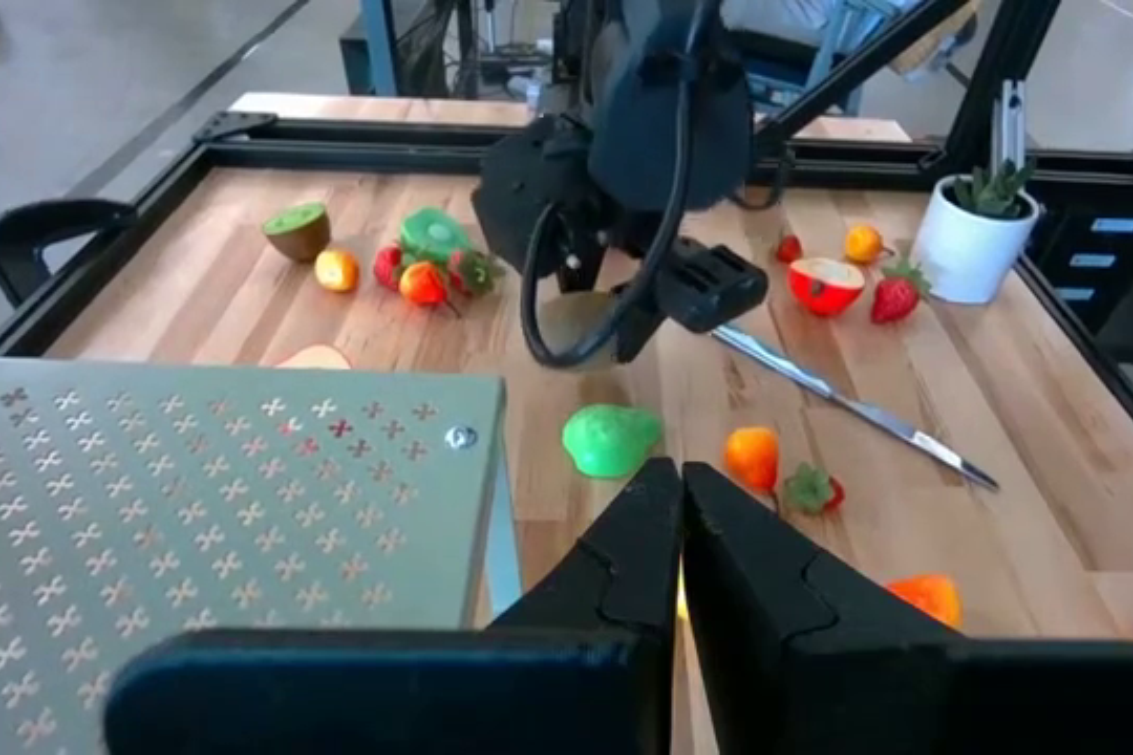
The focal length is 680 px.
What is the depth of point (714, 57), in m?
0.235
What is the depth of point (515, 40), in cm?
281.7
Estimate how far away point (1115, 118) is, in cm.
287.3
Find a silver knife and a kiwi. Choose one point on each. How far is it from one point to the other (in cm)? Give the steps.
Silver knife: at (743, 342), depth ≈ 47.8 cm
Kiwi: at (296, 231), depth ≈ 50.9 cm
Difference in the image plane ≈ 34.1 cm
Depth difference = 50.9 − 47.8 = 3.1 cm
Distance = √(difference in the image plane² + depth difference²) = √(34.1² + 3.1²) = 34.2 cm
